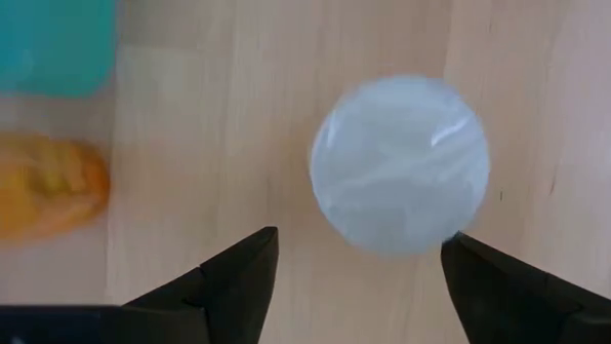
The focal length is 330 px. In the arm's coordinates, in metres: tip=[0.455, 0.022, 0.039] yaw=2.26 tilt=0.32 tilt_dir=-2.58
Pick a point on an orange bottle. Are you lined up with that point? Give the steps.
Orange bottle: at (53, 169)
Going straight down, the gripper lands at: (349, 225)
Offset right in the picture ≈ -0.114 m
Offset up in the picture ≈ 0.027 m
Picture right, in the arm's axes = (cos(yaw), sin(yaw)) = (cos(2.26), sin(2.26)) = (-0.636, 0.772)
Picture up, in the arm's axes = (-sin(yaw), cos(yaw)) = (-0.772, -0.636)
Move = offset right × picture right + offset up × picture up = -0.114 × (-0.636, 0.772) + 0.027 × (-0.772, -0.636) = (0.052, -0.105) m
Target = tip + move = (0.455, 0.022) + (0.052, -0.105) = (0.507, -0.083) m
Length of the move = √(0.052² + (-0.105)²) = 0.117 m
Lined up (within 0.02 m)? 0.117 ≥ 0.02, so no
